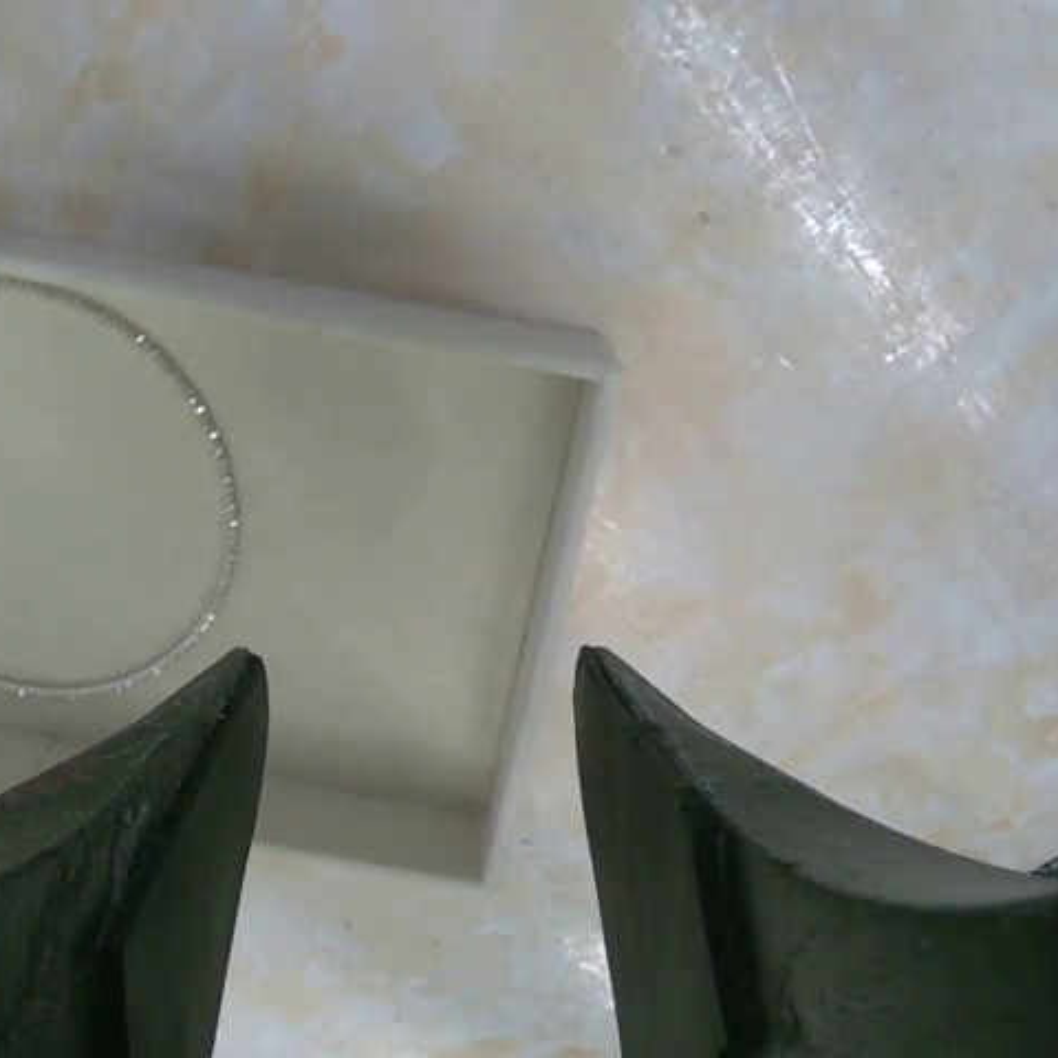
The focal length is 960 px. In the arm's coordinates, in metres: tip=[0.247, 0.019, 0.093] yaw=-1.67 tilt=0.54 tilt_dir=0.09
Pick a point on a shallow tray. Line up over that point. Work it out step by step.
Shallow tray: at (556, 574)
Where the gripper would land: (465, 507)
Gap right in the image ≈ 0.022 m
Gap up in the image ≈ -0.016 m
Image right, in the arm's axes = (cos(yaw), sin(yaw)) = (cos(-1.67), sin(-1.67)) = (-0.099, -0.995)
Image up, in the arm's axes = (-sin(yaw), cos(yaw)) = (0.995, -0.099)
Move = gap right × image right + gap up × image up = 0.022 × (-0.099, -0.995) + (-0.016) × (0.995, -0.099) = (-0.018, -0.020) m
Goal = tip + move = (0.247, 0.019) + (-0.018, -0.020) = (0.229, -0.001) m
Distance to move = √((-0.018)² + (-0.020)²) = 0.027 m
Lined up already (within 0.02 m)? 0.027 ≥ 0.02, so no
